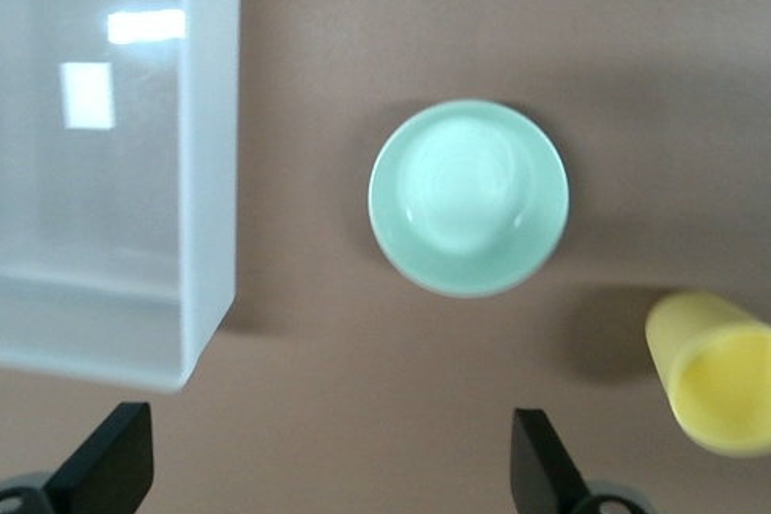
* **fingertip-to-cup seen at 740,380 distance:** 33.4 cm.
